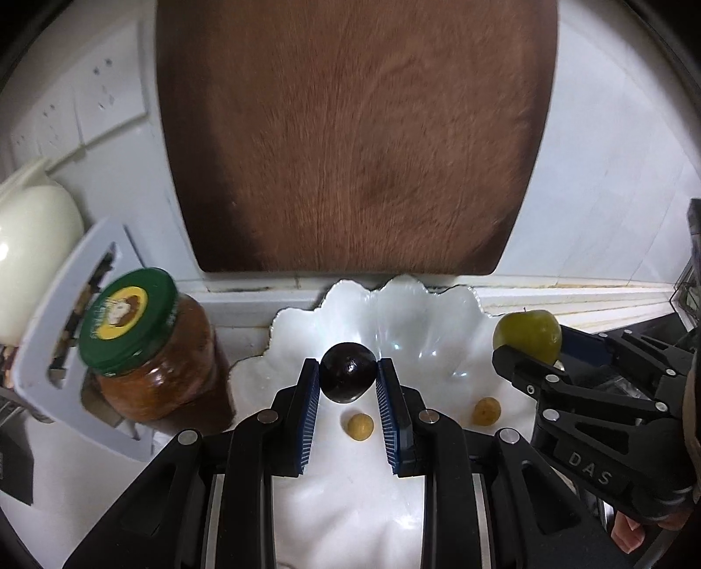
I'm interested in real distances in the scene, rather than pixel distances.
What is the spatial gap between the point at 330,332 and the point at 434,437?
0.180 meters

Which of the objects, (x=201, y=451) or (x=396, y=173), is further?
(x=396, y=173)

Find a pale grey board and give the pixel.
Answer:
[57, 315]

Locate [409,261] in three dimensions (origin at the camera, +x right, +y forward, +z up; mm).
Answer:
(50, 213, 29)

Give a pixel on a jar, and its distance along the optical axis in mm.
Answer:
[154, 363], 119 mm

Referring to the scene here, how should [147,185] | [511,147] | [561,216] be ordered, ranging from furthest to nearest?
[561,216] → [147,185] → [511,147]

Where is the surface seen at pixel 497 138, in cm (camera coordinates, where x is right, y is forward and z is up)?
(10.2, 13.8, 10.7)

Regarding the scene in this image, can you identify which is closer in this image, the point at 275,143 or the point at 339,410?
the point at 275,143

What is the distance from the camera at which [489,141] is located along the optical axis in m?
0.140

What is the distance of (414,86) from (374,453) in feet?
0.878

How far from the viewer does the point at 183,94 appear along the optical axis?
108mm

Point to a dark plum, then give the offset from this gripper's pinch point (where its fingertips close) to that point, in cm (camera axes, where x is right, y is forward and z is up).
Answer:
(348,379), offset (0.1, -1.9, 0.0)

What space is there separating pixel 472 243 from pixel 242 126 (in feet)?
0.622

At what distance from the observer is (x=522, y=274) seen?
0.909 feet

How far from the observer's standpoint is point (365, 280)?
263 mm

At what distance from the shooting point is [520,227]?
0.228 meters

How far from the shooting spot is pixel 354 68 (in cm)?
11.2

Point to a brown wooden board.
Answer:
(351, 131)

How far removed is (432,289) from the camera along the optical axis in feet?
0.864

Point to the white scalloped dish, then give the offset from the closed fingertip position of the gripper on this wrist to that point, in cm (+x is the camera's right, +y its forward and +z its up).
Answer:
[438,307], offset (9.1, 12.7, 2.5)

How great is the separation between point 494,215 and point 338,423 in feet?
0.704

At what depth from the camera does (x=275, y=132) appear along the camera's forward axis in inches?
5.44
